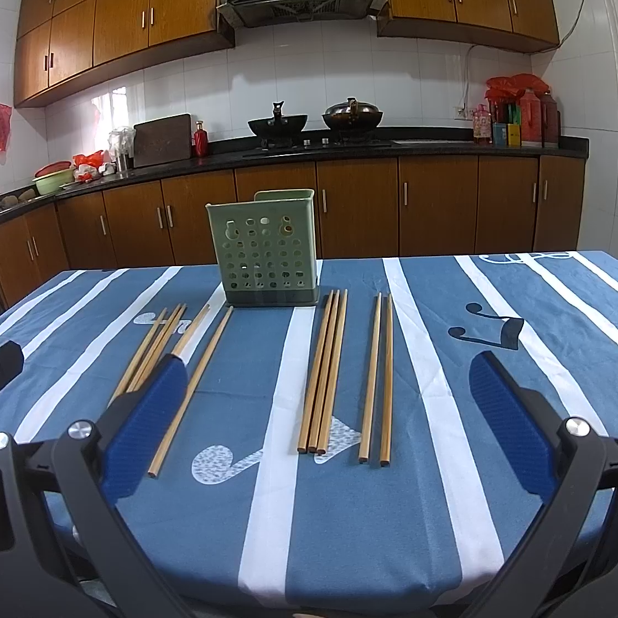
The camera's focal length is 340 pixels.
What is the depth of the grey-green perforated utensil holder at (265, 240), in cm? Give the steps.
Real span ≈ 13.0 cm
Edge pixels: (215, 251), (315, 246)
Span in the image = √((315 - 215)² + (251 - 246)²) = 100 px
Depth = focal length · real span / span in the image = 340 · 13.0 / 100 = 44.2 cm
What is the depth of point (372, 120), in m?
1.627
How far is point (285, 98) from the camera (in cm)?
187.0
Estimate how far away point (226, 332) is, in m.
0.389
